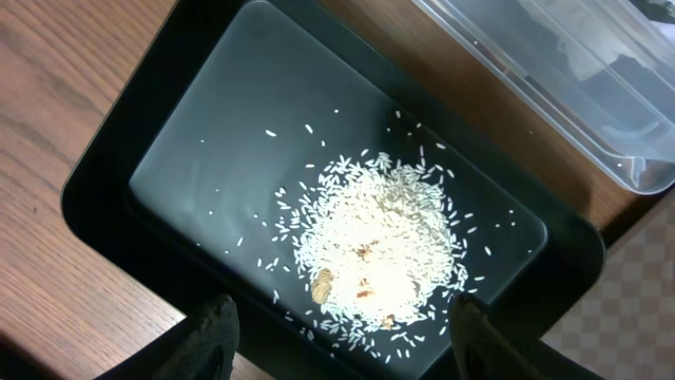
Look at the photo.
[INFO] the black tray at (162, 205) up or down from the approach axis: Down.
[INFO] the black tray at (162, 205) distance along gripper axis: 0.13 m.
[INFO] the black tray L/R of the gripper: Left.
